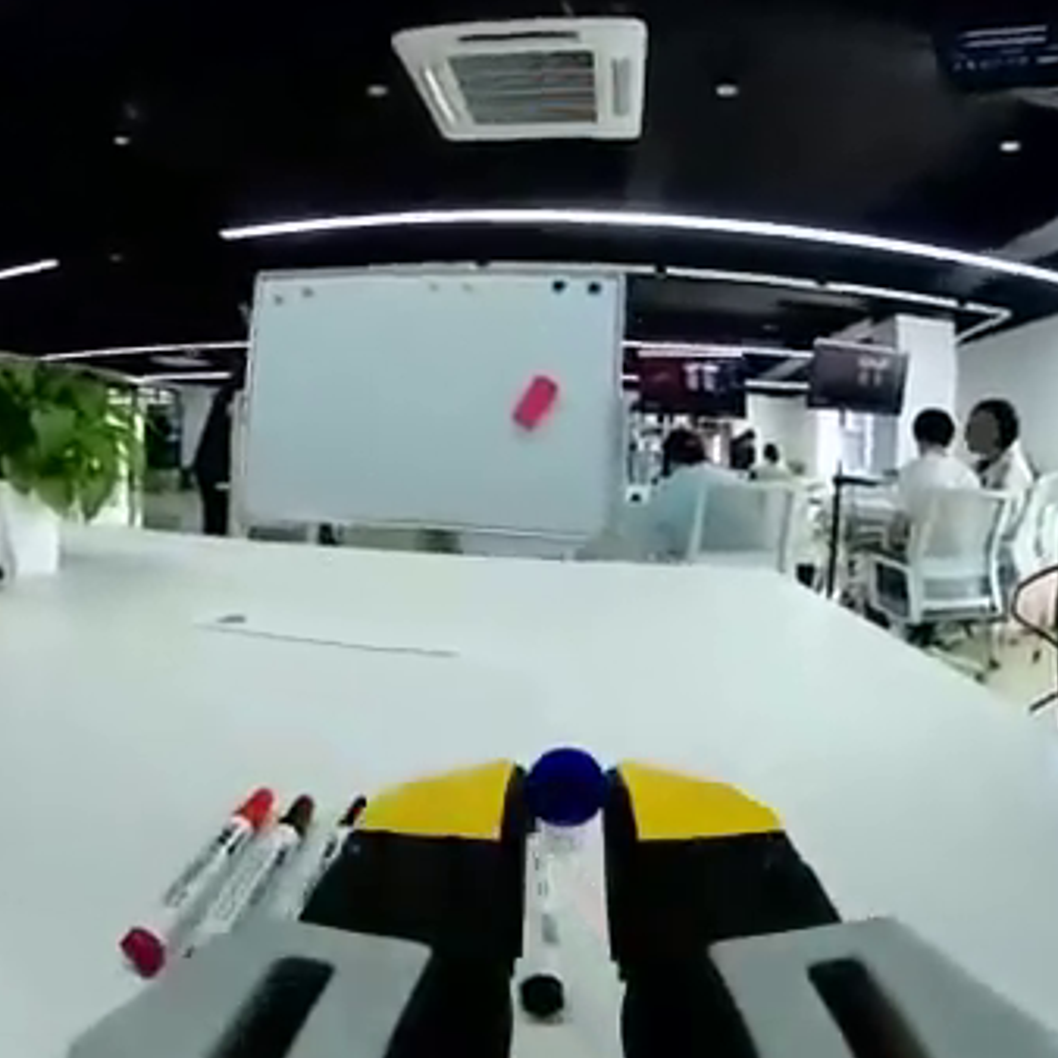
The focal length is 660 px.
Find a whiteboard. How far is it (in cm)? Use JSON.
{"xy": [389, 377], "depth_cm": 147.3}
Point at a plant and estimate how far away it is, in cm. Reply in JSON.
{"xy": [42, 427], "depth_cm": 64.6}
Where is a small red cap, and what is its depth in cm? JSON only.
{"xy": [139, 943], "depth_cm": 14.7}
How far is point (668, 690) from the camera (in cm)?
49.3
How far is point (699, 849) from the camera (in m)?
0.080
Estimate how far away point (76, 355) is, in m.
4.700
